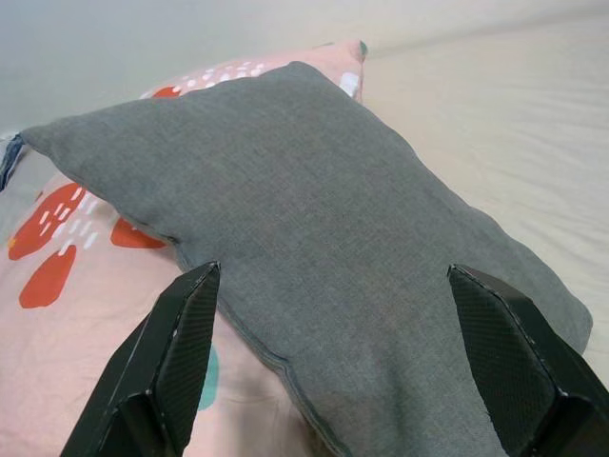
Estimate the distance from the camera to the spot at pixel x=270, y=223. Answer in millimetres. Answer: Around 242 mm
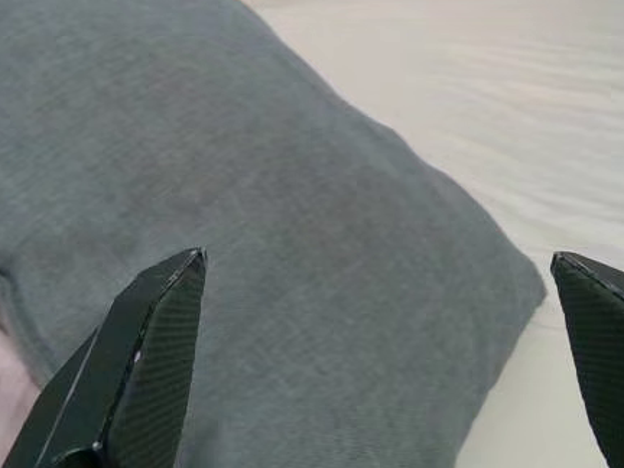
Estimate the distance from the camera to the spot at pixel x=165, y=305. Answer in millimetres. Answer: Around 89 mm
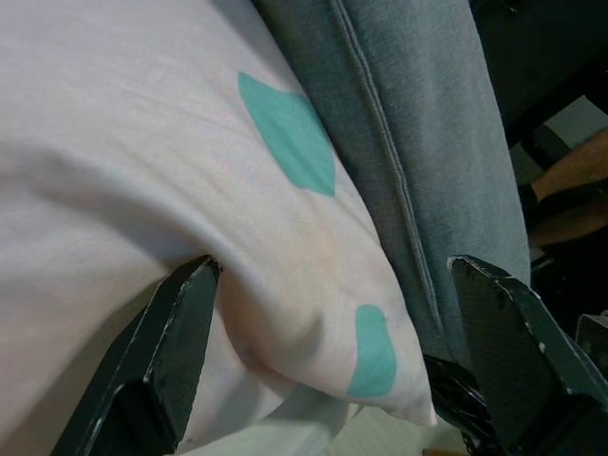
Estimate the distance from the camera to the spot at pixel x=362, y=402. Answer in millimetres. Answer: Around 187 mm
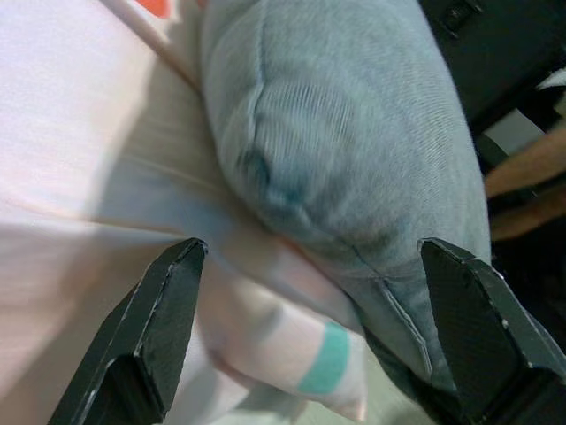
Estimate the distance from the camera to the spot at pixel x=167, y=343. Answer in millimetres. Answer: Around 80 mm
